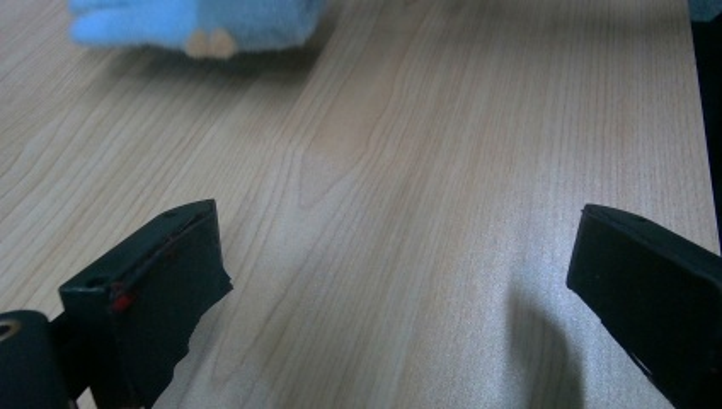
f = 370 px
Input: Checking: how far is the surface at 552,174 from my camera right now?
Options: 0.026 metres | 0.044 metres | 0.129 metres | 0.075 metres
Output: 0.129 metres
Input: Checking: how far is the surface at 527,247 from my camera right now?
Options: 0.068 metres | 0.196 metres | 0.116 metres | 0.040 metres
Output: 0.116 metres
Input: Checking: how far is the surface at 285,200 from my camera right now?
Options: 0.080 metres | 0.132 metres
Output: 0.132 metres
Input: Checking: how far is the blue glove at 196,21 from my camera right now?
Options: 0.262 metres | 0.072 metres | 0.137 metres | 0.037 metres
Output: 0.137 metres
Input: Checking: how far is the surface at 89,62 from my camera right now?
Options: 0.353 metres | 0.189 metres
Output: 0.189 metres
